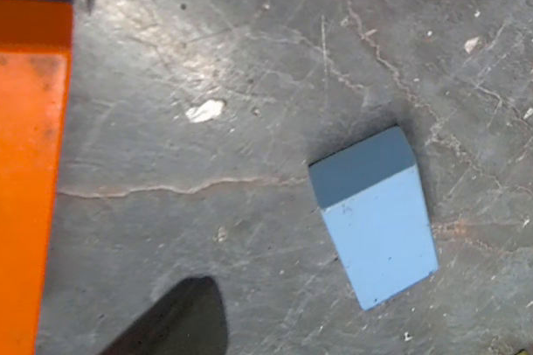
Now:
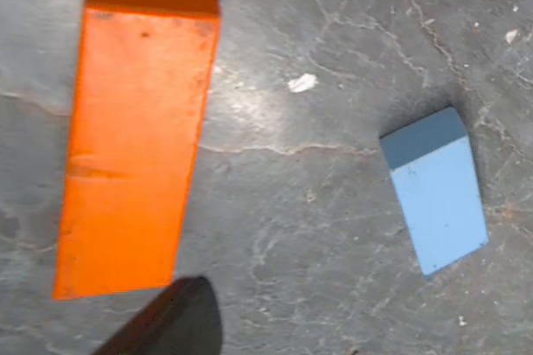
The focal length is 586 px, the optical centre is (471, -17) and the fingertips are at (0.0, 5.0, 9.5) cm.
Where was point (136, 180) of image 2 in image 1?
out of view
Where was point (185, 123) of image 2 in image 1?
[31, 180]
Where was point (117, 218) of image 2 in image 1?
out of view
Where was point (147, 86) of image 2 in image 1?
out of view
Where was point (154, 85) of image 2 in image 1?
out of view
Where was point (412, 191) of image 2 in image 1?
[345, 227]
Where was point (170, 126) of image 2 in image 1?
[8, 185]
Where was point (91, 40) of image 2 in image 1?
out of view
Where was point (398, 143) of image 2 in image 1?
[331, 172]
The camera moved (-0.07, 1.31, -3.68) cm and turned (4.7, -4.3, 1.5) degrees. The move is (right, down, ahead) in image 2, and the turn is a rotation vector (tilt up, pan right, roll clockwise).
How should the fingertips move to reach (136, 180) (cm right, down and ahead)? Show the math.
Match in image 1: out of view, so can't triangulate
Depth ≈ 15.3 cm
Right of the camera ≈ -8.8 cm
Down from the camera ≈ 4.8 cm
Offset = (right, down, depth) − fingertips = (-8.8, 4.8, 15.3) − (0.0, 5.0, 9.5) = (-8.8, -0.2, 5.8) cm
Between the fingers? no
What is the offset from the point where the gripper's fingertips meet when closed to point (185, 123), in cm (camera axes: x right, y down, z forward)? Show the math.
Match in image 1: (31, 180)
Lens distortion: small
Corrected for the turn = (31, 180) rotated by (-4.7, 4.3, -1.5) degrees = (90, 234)
Disparity in y = 234 − 123 = 111 px
Pixels from centre = 234 − (-17) = 251 px
Depth = (focal length × move down − pixels from centre × move ahead) / disparity = (586 × 1.31 − 251 × (-3.68)) / 111 = (767.66 − (-923.68)) / 111 = 1691.34 / 111 = 15.2 cm
Right of the camera ≈ -7.4 cm
Down from the camera ≈ 3.4 cm
Offset = (right, down, depth) − fingertips = (-7.4, 3.4, 15.2) − (0.0, 5.0, 9.5) = (-7.4, -1.6, 5.7) cm
Between the fingers? no
